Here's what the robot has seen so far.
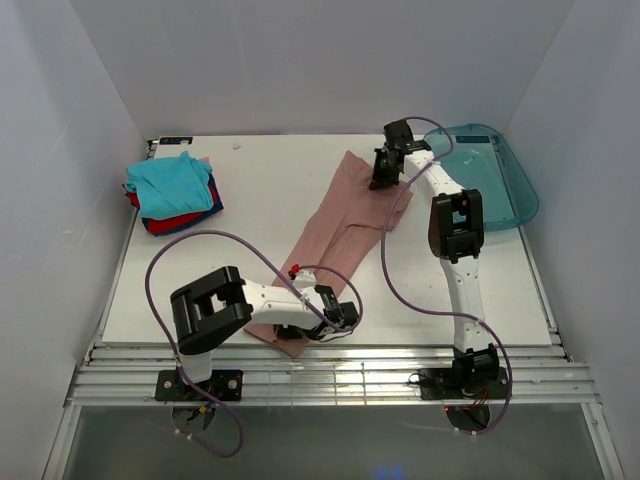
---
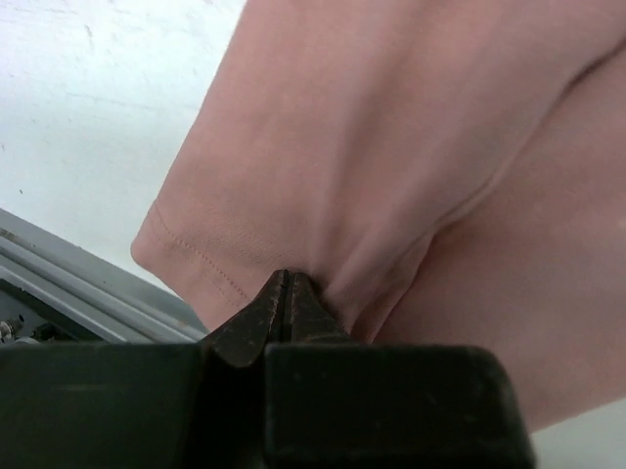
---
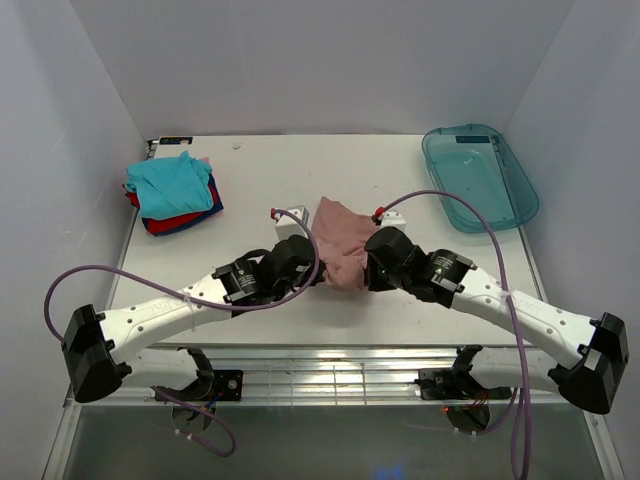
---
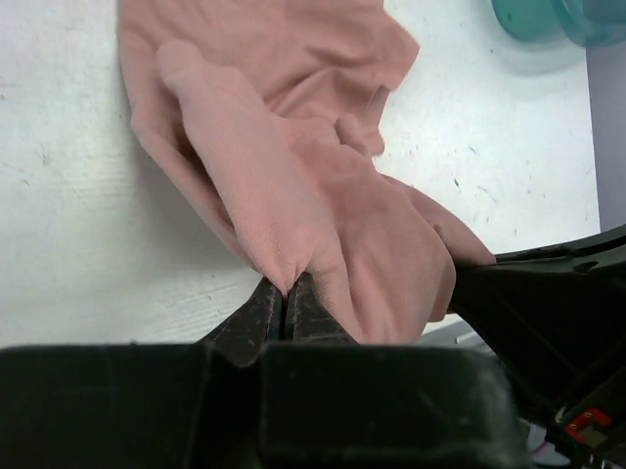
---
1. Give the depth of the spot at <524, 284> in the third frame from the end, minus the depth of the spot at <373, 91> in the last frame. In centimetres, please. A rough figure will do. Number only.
-23
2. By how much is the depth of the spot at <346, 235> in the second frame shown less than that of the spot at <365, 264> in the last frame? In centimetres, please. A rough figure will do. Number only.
5
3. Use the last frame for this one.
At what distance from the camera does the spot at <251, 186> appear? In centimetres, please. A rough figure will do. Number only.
15
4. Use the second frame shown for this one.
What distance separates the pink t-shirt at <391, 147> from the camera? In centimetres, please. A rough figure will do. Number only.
12
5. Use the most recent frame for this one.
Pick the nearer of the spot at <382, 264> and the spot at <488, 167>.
spot at <382, 264>
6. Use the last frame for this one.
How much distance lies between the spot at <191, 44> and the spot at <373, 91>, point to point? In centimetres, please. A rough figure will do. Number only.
16
